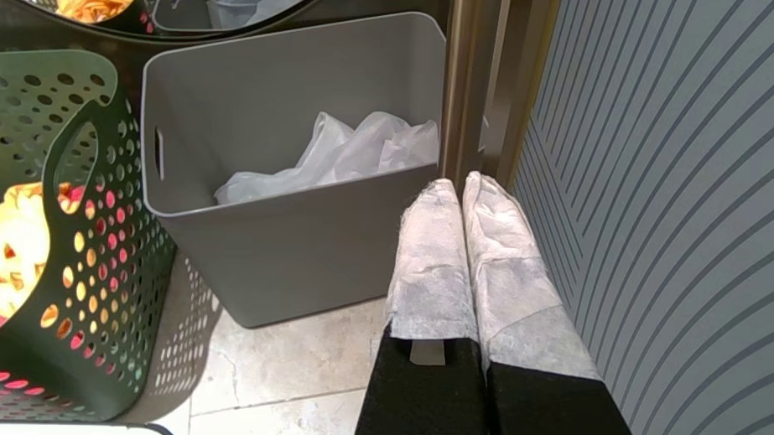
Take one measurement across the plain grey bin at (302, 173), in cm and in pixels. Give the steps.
Actual size ≈ 36.8 cm
Edge pixels: (280, 33), (325, 308)
Apparent size = √((325 − 280)² + (308 − 33)²) = 279 px
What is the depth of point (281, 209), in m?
0.551
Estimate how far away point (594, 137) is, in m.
0.303
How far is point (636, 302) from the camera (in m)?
0.277
